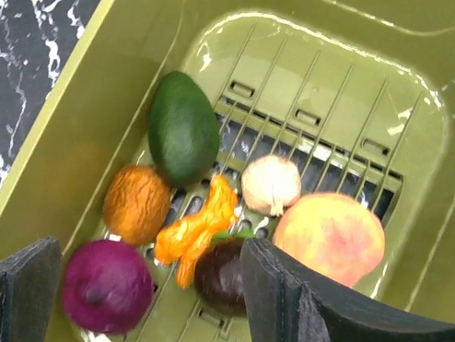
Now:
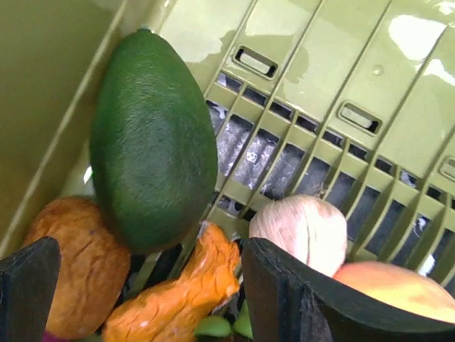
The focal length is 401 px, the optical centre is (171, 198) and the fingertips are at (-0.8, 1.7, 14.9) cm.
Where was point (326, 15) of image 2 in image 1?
[280, 64]
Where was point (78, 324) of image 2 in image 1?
[140, 230]
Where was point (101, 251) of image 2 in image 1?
[154, 187]
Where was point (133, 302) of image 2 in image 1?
[172, 225]
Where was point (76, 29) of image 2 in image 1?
[144, 67]
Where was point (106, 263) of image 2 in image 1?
[157, 194]
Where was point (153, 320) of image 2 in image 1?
[185, 235]
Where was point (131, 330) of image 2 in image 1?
[171, 242]
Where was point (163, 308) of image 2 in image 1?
[191, 226]
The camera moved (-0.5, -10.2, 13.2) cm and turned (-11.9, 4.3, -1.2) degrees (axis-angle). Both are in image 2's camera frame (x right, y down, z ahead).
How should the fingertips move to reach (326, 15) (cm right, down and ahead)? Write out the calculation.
Same point in image 1: (280, 64)
Lens distortion: small
Without the rotation = (280, 64) rotated by (11.9, -4.3, 1.2) degrees = (261, -31)
Shift in x = 261 - 326 = -65 px
Pixels from centre = 261 - 171 = 90 px
Depth = (focal length * move right - pixels from centre * move ahead) / shift = (401 * (-0.5) - 90 * 13.2) / (-65) = (-200.5 - 1188) / (-65) = -1388.5 / (-65) = 21.4 cm
Right of the camera = (x - centre x) * depth / focal length = (326 - 171) * 21.4 / 401 = 8.3 cm
Down from the camera = (y - centre y) * depth / focal length = (15 - 198) * 21.4 / 401 = -9.8 cm
Offset = (right, down, depth) - fingertips = (8.3, -9.8, 21.4) - (-0.8, 1.7, 14.9) = (9.1, -11.5, 6.5) cm
Is that point where the fingertips would close? no
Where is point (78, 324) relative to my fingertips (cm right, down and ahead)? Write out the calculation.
Same point in image 1: (140, 230)
Lens distortion: small
Without the rotation = (140, 230) rotated by (11.9, -4.3, 1.2) degrees = (109, 145)
Shift in y = 145 - 324 = -179 px
Pixels from centre = 145 - 198 = -53 px
Depth = (focal length * move down - pixels from centre * move ahead) / shift = (401 * (-10.2) - (-53) * 13.2) / (-179) = (-4090.2 - (-699.6)) / (-179) = -3390.6 / (-179) = 18.9 cm
Right of the camera = (x - centre x) * depth / focal length = (78 - 171) * 18.9 / 401 = -4.4 cm
Down from the camera = (y - centre y) * depth / focal length = (324 - 198) * 18.9 / 401 = 5.9 cm
Offset = (right, down, depth) - fingertips = (-4.4, 5.9, 18.9) - (-0.8, 1.7, 14.9) = (-3.6, 4.2, 4.0) cm
Is that point where the fingertips would close? no
